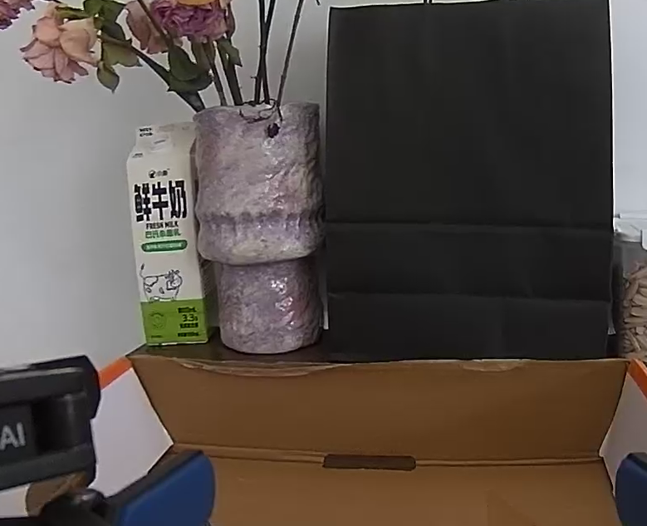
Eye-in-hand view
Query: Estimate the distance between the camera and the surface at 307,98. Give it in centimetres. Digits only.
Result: 66.5
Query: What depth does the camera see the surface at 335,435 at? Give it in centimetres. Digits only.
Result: 38.4
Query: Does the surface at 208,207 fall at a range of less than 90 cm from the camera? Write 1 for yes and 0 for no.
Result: 1
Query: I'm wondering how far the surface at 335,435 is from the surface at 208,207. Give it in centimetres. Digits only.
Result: 28.5
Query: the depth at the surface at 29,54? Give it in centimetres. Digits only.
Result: 49.2
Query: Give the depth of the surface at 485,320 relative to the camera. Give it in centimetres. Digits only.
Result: 53.2
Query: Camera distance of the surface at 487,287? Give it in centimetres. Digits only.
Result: 52.8
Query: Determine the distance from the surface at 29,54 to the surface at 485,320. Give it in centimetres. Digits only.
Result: 47.9
